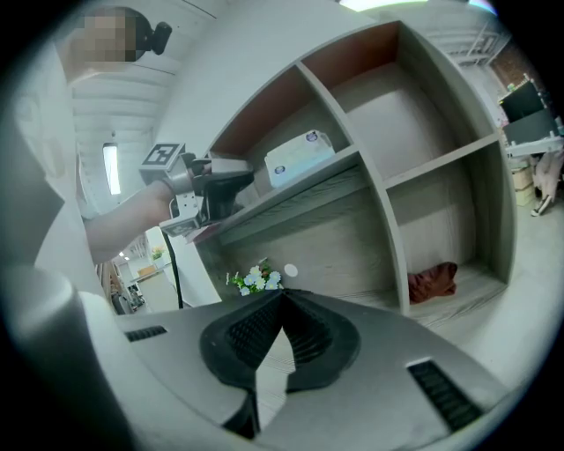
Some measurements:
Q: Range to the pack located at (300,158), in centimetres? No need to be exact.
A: roughly 25 cm
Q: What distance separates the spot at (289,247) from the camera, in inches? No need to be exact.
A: roughly 17 in
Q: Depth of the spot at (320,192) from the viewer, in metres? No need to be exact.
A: roughly 0.32 m
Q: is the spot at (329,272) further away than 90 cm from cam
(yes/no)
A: no
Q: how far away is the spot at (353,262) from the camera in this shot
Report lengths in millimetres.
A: roughly 328 mm
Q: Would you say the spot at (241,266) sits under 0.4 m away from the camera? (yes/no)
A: no
